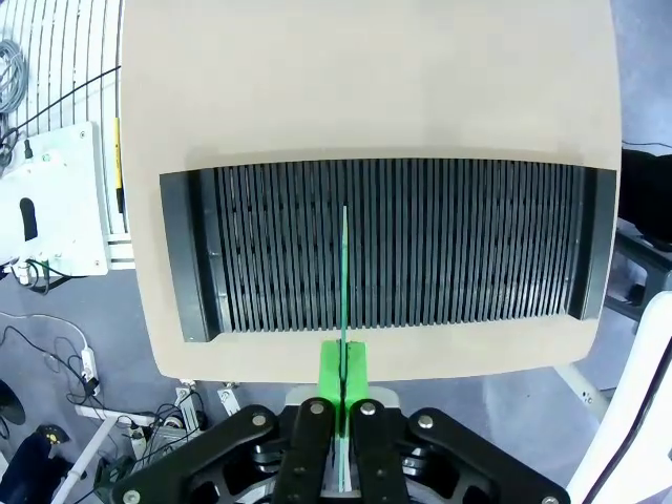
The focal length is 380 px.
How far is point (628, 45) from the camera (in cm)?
107.3
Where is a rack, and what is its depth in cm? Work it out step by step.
Location: (452, 240)
Opposite edges: (385, 159), (395, 327)
Apparent span = √((395 − 385)² + (327 − 159)²) = 168 px
True span ≈ 17.7 cm
Distance = focal length × true span ÷ apparent span = 380 × 17.7 ÷ 168 = 40.0 cm
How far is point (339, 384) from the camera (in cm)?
12.3
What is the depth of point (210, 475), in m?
0.082
